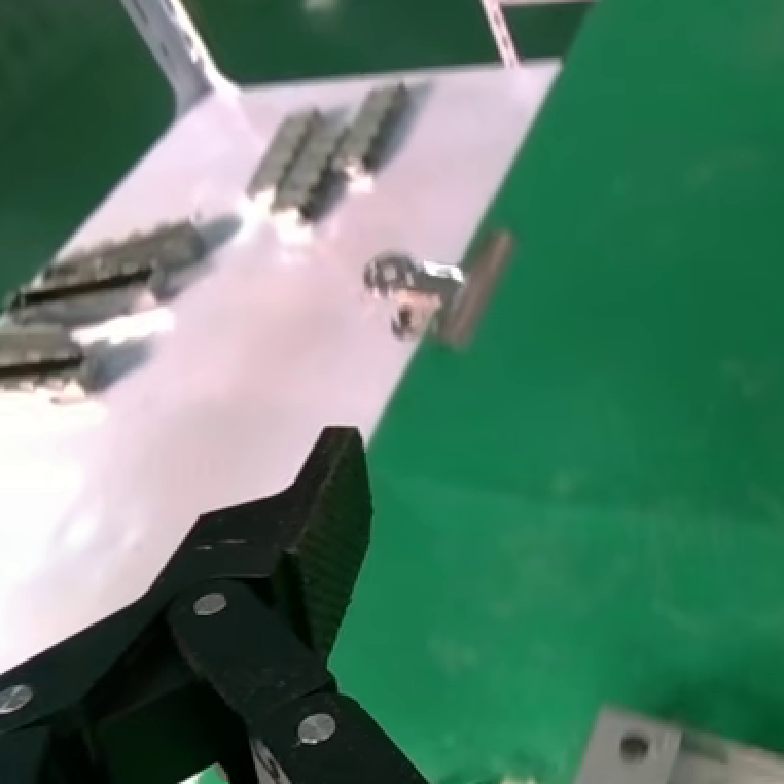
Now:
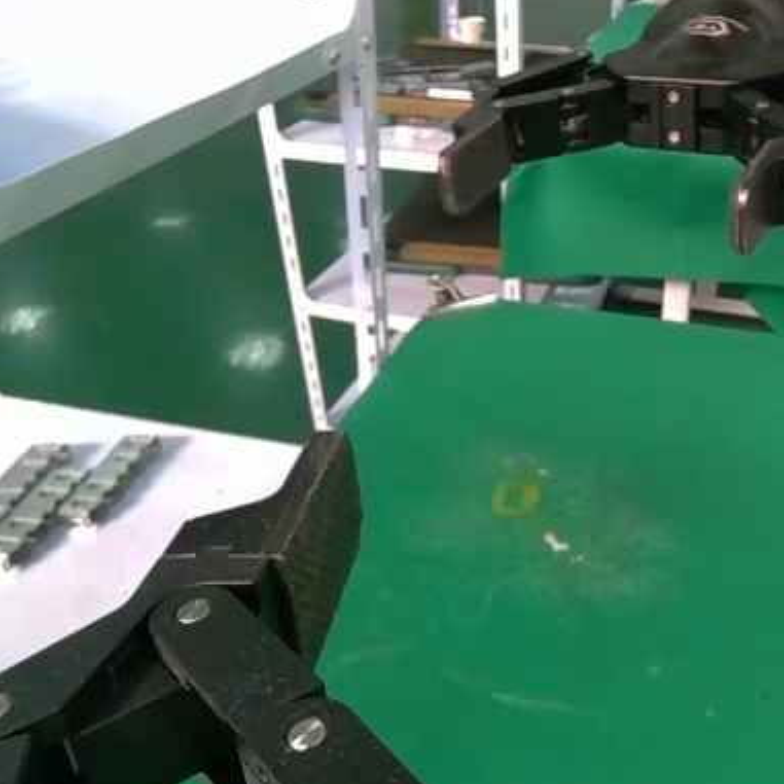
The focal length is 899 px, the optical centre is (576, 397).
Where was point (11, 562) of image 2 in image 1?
[304, 219]
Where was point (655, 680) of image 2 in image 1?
out of view
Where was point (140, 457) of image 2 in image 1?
[394, 105]
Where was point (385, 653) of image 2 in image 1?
[744, 164]
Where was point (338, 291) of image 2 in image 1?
out of view
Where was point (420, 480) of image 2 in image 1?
[723, 5]
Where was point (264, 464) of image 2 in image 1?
[520, 86]
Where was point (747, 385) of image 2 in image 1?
out of view
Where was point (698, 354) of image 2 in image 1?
out of view
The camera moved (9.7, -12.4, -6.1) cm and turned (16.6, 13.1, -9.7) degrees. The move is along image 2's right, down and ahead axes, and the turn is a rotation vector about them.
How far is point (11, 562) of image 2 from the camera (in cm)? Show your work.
Same point in image 1: (304, 219)
Lens distortion: small
Without the rotation = (304, 219) rotated by (-16.6, -13.1, 9.7) degrees = (83, 412)
Disparity in y = 412 - 562 = -150 px
Pixels from centre = 412 - 397 = 15 px
Depth = (focal length * move down - pixels from centre * move ahead) / disparity = (899 * (-12.4) - 15 * (-6.1)) / (-150) = (-11147.6 - (-91.5)) / (-150) = -11056.1 / (-150) = 73.7 cm
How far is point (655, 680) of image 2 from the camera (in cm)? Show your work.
Same point in image 1: out of view, so can't triangulate
Depth by eye: about 51.5 cm
